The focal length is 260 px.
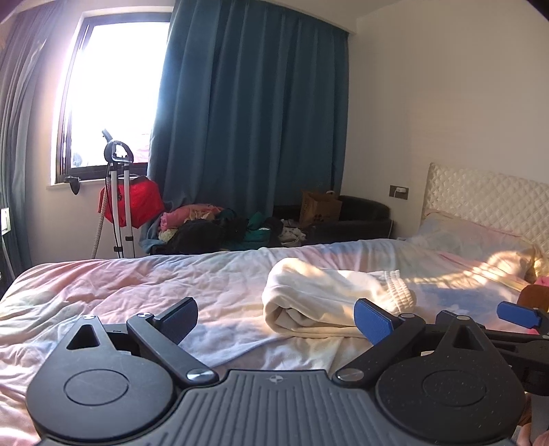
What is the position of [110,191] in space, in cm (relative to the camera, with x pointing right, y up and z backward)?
(-88.2, 24.6, -112.7)

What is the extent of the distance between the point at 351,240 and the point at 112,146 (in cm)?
141.3

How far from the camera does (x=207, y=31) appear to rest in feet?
4.45

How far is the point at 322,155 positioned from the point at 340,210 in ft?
1.71

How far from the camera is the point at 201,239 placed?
4.152ft

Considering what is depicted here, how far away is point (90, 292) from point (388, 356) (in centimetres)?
67.6

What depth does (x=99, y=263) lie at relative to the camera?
0.63 meters

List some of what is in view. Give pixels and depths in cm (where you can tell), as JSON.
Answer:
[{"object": "cream garment", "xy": [329, 298]}, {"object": "pastel bedsheet", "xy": [137, 292], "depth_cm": 57.3}]

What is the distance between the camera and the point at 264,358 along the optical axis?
0.41 metres

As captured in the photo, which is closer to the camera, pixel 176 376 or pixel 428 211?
pixel 176 376

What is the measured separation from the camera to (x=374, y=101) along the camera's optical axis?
5.579 ft

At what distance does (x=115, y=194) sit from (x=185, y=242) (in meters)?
0.44

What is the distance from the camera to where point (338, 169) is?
2.15 metres

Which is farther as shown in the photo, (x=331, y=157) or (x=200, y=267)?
(x=331, y=157)

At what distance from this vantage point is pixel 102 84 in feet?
4.33

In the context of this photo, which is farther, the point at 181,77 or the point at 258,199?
the point at 258,199

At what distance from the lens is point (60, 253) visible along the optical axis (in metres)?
1.36

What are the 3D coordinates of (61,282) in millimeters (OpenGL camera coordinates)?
(-575, -116, -490)
